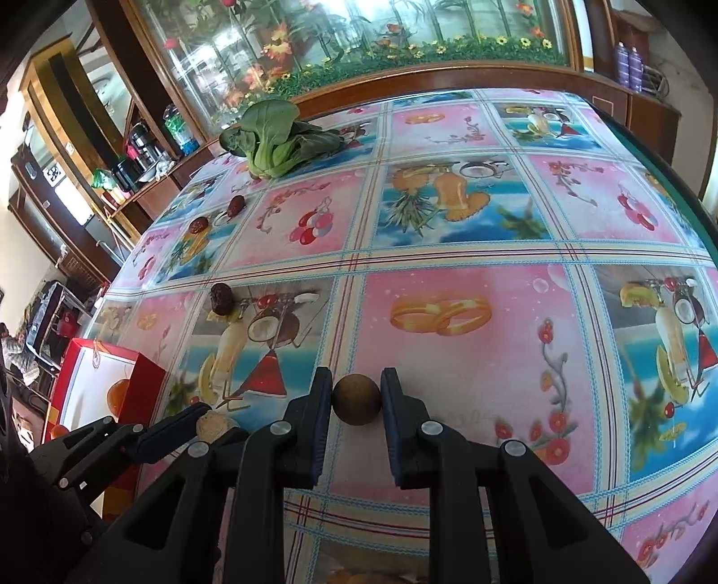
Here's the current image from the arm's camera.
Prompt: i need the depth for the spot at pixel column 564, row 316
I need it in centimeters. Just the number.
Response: 11.5

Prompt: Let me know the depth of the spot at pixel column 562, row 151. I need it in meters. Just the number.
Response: 0.195

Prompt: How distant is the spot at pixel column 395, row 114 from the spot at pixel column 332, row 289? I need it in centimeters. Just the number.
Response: 30.2

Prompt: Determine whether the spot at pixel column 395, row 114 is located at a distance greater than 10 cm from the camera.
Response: yes

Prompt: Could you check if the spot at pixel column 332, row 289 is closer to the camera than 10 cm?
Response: no

